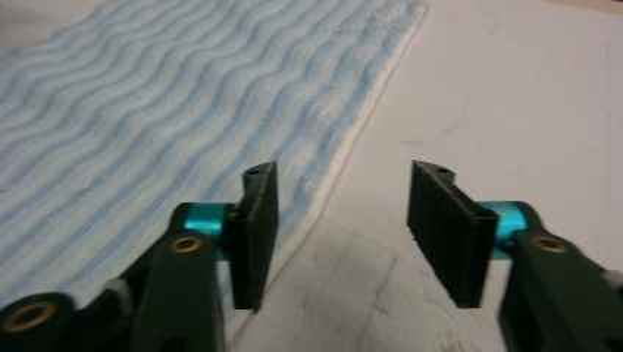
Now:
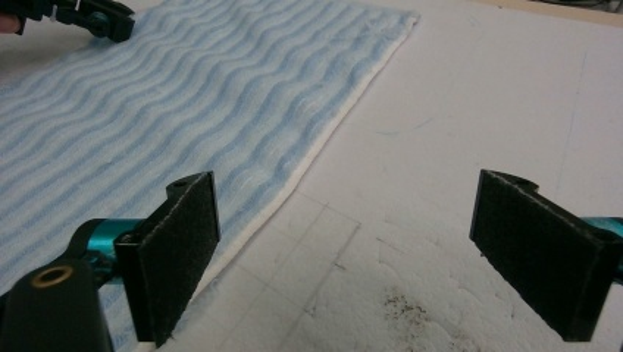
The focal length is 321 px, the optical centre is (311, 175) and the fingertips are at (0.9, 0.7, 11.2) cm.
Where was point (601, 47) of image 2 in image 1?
[622, 40]
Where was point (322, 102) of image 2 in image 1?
[337, 106]
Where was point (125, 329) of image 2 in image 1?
out of view
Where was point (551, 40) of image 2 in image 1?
[569, 31]
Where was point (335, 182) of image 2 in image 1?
[364, 204]
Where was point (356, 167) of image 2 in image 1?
[385, 185]
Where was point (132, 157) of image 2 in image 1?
[115, 180]
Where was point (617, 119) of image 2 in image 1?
out of view
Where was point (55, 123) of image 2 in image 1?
[11, 138]
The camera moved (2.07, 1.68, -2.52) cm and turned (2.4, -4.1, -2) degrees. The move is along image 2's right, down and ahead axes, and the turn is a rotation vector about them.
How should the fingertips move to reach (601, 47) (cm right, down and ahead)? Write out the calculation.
In image 1: (622, 40)
Lens distortion: small
With the camera's turn undone = (622, 40) rotated by (-2.4, 4.1, 2) degrees = (669, 58)
Parallax in x = 669 − 601 = 68 px
Pixels from centre = 669 − 311 = 358 px
Depth = (focal length × move right − pixels from centre × move ahead) / parallax = (321 × 2.07 − 358 × (-2.52)) / 68 = (664.47 − (-902.16)) / 68 = 1566.63 / 68 = 23.0 cm
Right of the camera ≈ 21.0 cm
Down from the camera ≈ -9.3 cm
From the fingertips = (right, down, depth) − fingertips = (21.0, -9.3, 23.0) − (0.9, 0.7, 11.2) = (20.1, -10.0, 11.8) cm
Between the fingers? no
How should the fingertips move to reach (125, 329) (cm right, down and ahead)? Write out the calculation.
In image 1: out of view, so can't triangulate
Depth ≈ 12.3 cm
Right of the camera = (x − centre x) × depth / focal length = (125 − 311) × 12.3 / 321 = -7.1 cm
Down from the camera = (y − centre y) × depth / focal length = (329 − 175) × 12.3 / 321 = 5.9 cm
From the fingertips = (right, down, depth) − fingertips = (-7.1, 5.9, 12.3) − (0.9, 0.7, 11.2) = (-8.0, 5.2, 1.1) cm
Between the fingers? no
